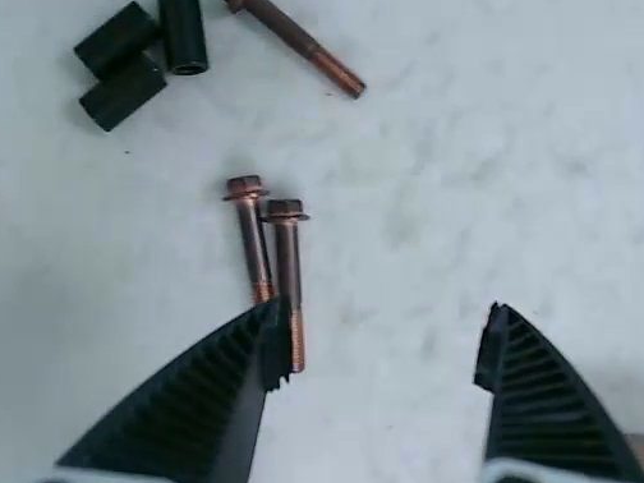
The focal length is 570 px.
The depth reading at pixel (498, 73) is 257 millimetres.
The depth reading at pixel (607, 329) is 265 millimetres.
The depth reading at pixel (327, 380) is 260 millimetres.
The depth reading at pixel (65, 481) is 78 millimetres.
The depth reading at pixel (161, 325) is 256 millimetres.
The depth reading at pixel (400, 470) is 263 millimetres.
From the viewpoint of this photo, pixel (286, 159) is 255 millimetres away.
